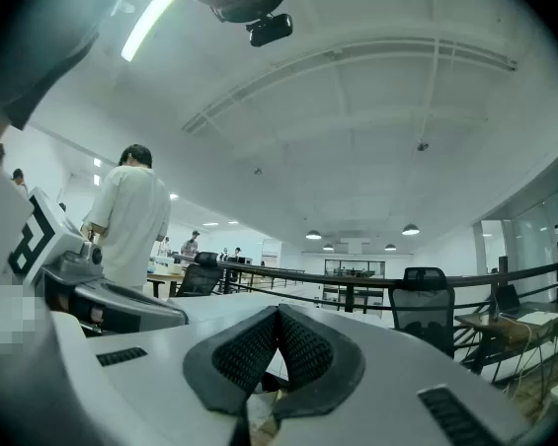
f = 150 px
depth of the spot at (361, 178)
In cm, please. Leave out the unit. 334.7
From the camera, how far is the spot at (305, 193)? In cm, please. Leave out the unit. 430.6
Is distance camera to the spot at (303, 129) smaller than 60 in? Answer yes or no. No
